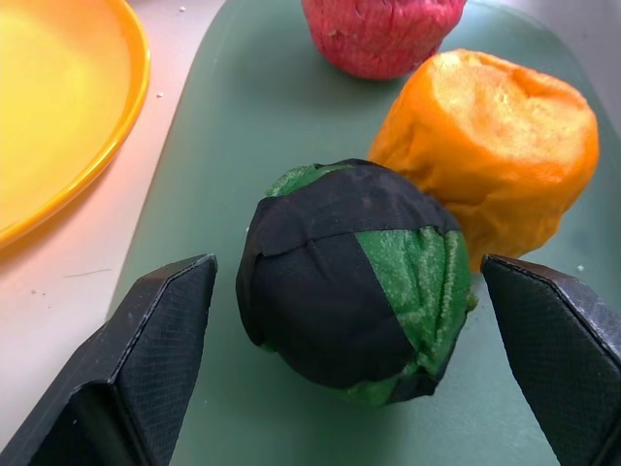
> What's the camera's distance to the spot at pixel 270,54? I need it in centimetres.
Approximately 19.2 centimetres
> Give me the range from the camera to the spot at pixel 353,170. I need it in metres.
Approximately 0.091 metres
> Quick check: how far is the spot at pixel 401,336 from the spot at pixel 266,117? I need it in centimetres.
Approximately 12.6 centimetres
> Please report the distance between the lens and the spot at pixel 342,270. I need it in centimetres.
Approximately 7.3 centimetres
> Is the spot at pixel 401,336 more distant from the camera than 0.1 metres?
No
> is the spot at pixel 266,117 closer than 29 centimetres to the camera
Yes
